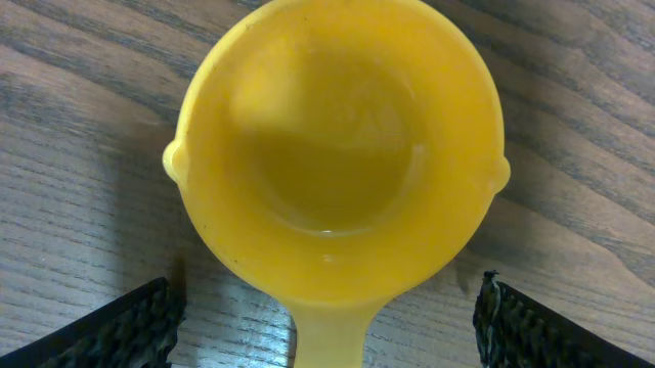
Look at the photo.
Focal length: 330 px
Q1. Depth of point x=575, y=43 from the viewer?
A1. Looks like 103 mm.

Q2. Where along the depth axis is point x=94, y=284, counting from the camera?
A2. Its depth is about 95 mm.

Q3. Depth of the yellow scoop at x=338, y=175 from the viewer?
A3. 95 mm.

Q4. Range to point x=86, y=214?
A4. Somewhere near 92 mm.

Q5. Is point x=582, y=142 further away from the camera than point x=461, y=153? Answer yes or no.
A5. yes

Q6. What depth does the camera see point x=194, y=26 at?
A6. I'd say 89 mm.

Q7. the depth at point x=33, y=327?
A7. About 94 mm.

